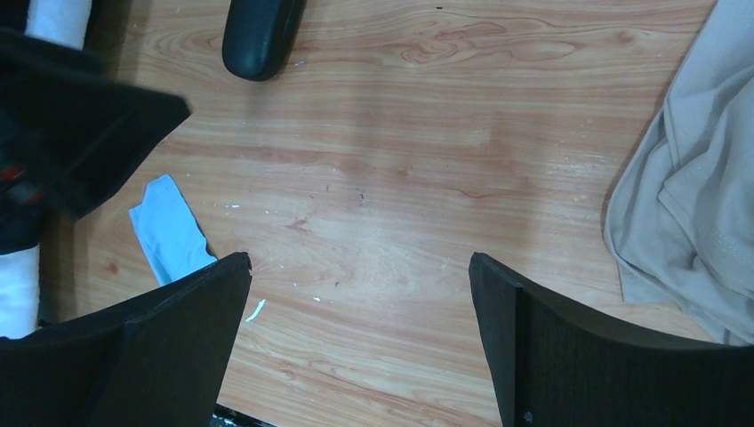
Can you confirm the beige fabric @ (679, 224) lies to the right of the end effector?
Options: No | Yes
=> Yes
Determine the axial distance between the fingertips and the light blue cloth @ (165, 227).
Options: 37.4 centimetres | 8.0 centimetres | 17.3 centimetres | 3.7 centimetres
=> 17.3 centimetres
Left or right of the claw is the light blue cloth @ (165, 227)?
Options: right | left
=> left
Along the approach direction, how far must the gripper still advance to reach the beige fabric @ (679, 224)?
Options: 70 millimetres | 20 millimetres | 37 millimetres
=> 70 millimetres
